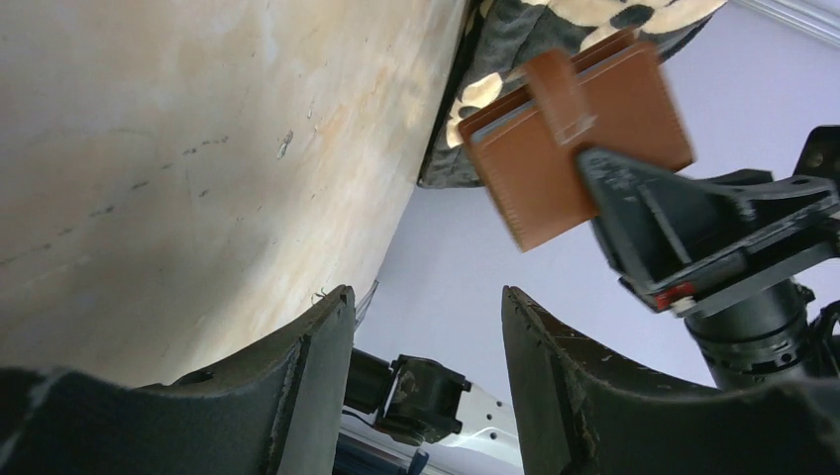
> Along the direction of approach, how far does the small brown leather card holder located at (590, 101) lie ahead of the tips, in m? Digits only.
0.104
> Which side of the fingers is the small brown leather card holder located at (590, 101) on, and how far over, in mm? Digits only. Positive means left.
-80
